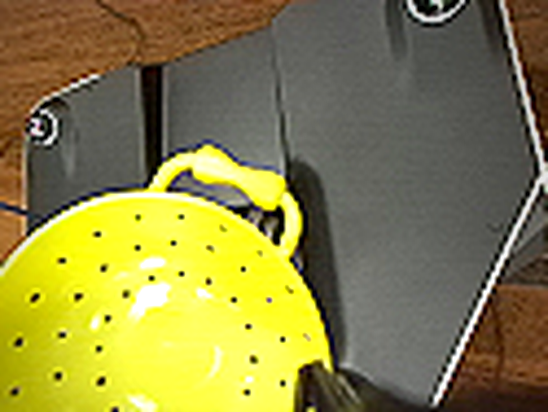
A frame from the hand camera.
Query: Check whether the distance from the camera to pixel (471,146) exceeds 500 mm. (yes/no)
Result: No
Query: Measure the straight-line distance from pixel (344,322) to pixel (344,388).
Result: 302 mm
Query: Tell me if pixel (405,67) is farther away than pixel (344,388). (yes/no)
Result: Yes
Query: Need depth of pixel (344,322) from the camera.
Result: 378 mm
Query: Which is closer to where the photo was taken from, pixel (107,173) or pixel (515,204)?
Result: Pixel (515,204)
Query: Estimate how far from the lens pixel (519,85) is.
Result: 356 mm
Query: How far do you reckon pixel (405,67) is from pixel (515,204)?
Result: 165 mm
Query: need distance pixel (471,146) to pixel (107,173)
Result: 437 mm
